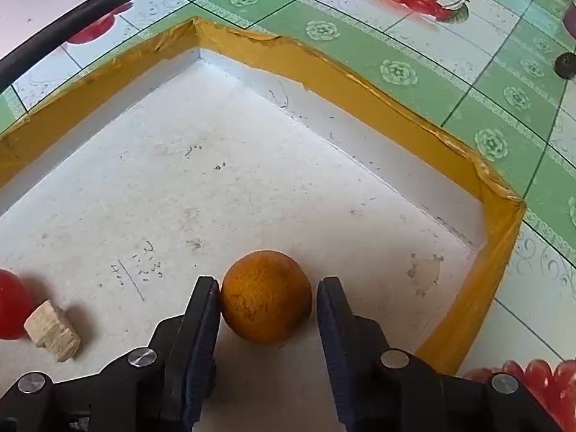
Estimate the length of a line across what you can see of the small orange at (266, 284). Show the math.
Real size: about 3.0 cm
Opposite edges: (266, 250), (266, 343)
Apparent size = 343 - 250 = 93 px
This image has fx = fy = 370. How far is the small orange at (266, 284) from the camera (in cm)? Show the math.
Depth = focal length * real size / apparent size = 370 * 3.0 / 93 = 11.9 cm
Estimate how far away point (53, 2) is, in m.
1.693
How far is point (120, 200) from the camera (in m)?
0.163
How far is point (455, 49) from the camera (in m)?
0.212
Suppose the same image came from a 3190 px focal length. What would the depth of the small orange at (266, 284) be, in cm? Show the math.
Depth = focal length * real size / apparent size = 3190 * 3.0 / 93 = 102.9 cm
